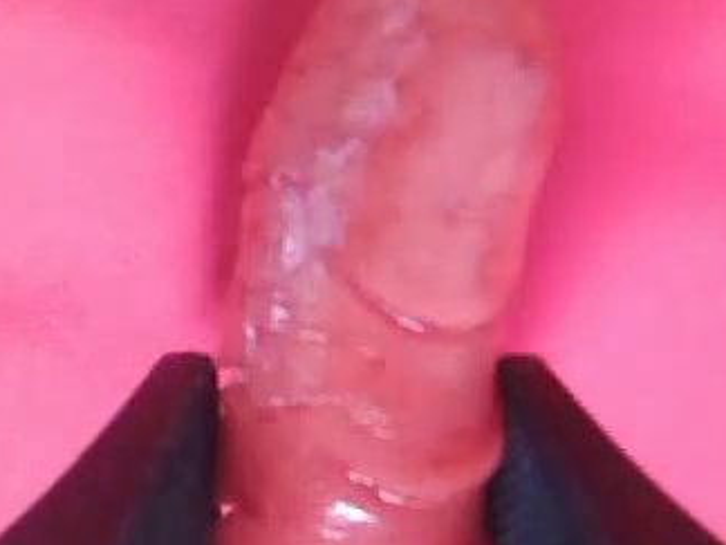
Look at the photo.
**Question:** The surface at (431, 395) and the surface at (108, 41): which is further from the camera?
**Answer:** The surface at (108, 41).

**Question:** How far into the scene is the surface at (41, 422), counting from the camera (millimetres)?
**Answer:** 139 mm.

**Question:** Can you tell how far the surface at (205, 97) is from the camera (millimetres)?
**Answer:** 126 mm.

**Question:** Depth to the surface at (34, 133), please. (Unit: millimetres)
**Answer:** 126 mm.

**Question:** the depth at the surface at (713, 225) (millimetres)?
**Answer:** 134 mm.

